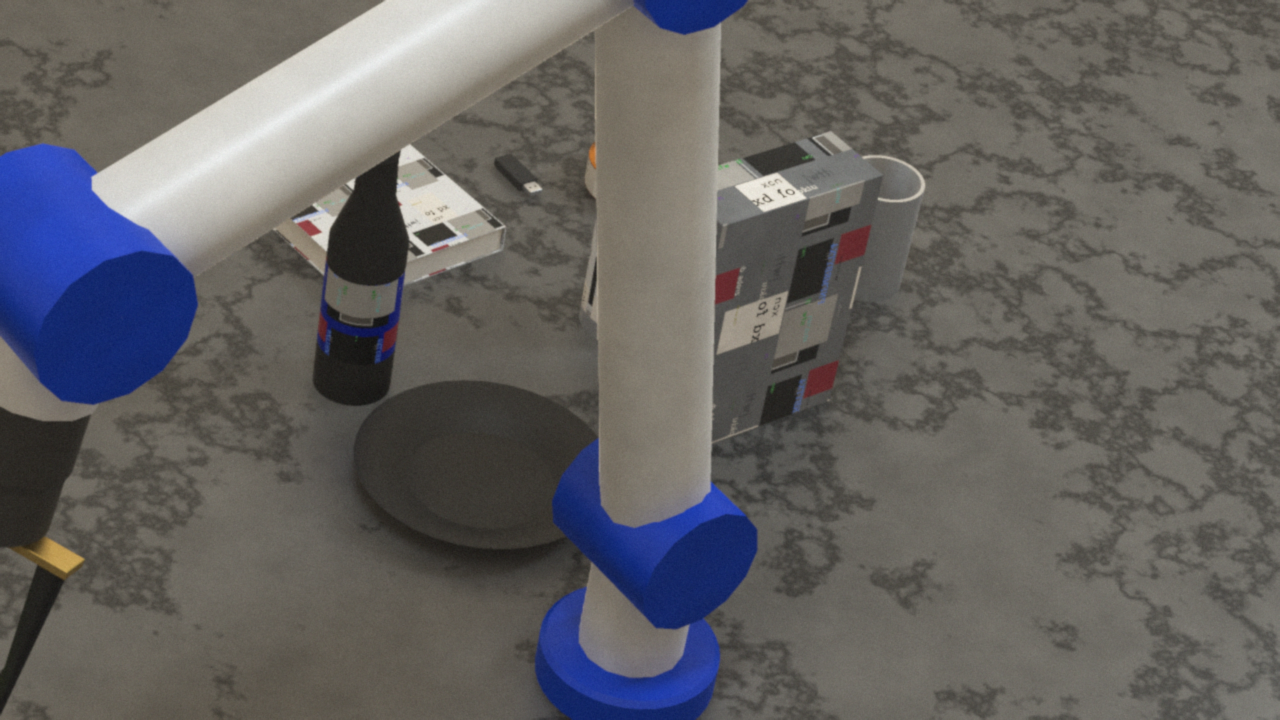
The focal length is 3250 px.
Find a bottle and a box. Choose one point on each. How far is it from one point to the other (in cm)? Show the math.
Bottle: at (362, 291), depth ≈ 240.9 cm
Box: at (786, 276), depth ≈ 243.7 cm
Difference across the image ≈ 31.5 cm
Depth difference = 243.7 − 240.9 = 2.8 cm
Distance = √(difference across the image² + depth difference²) = √(31.5² + 2.8²) = 31.6 cm
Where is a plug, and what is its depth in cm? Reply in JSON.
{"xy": [517, 174], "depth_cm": 273.6}
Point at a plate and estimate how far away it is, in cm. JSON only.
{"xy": [470, 461], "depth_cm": 243.9}
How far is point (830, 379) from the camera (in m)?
2.554
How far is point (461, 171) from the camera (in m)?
2.743
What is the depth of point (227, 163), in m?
1.719
